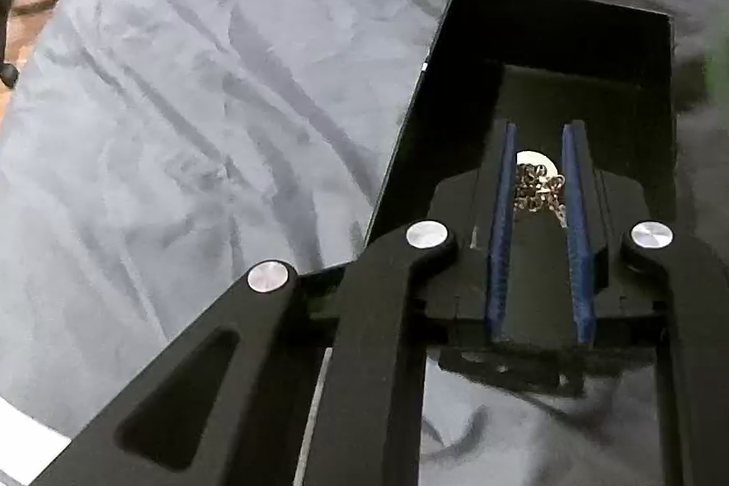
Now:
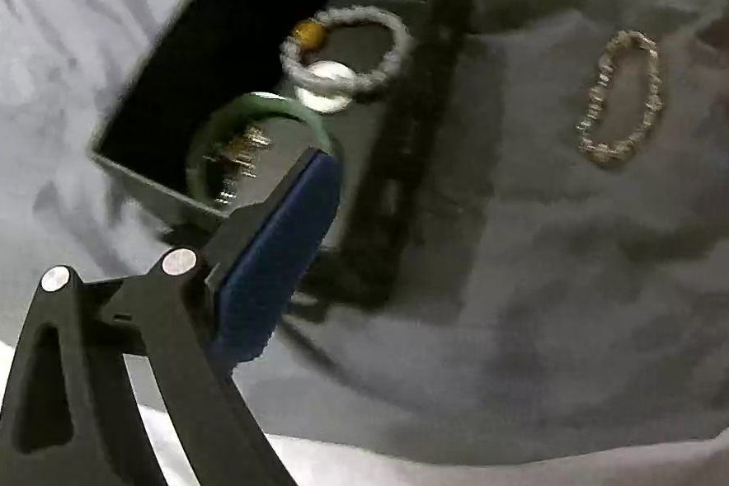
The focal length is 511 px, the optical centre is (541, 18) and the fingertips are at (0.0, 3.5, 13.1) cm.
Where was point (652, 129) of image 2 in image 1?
out of view
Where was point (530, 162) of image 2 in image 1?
[720, 239]
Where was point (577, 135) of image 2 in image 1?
out of view
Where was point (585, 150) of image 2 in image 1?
out of view
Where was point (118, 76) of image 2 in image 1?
[292, 178]
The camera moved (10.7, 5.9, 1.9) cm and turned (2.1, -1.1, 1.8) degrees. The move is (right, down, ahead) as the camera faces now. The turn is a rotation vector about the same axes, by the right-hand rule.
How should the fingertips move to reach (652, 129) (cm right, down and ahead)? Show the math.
Same point in image 1: out of view, so can't triangulate
Depth by eye ≈ 23.0 cm
Right of the camera ≈ 5.2 cm
Down from the camera ≈ 5.2 cm
From the fingertips = (right, down, depth) − fingertips = (5.2, 5.2, 23.0) − (0.0, 3.5, 13.1) = (5.2, 1.7, 9.9) cm
Would the fingertips close on that exact spot? no
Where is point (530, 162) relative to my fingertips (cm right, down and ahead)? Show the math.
Same point in image 1: (720, 239)
Lens distortion: too large to triangulate
Depth by eye ≈ 21.7 cm
Right of the camera ≈ -0.5 cm
Down from the camera ≈ 6.3 cm
From the fingertips = (right, down, depth) − fingertips = (-0.5, 6.3, 21.7) − (0.0, 3.5, 13.1) = (-0.5, 2.8, 8.6) cm
Would the fingertips close on that exact spot? no
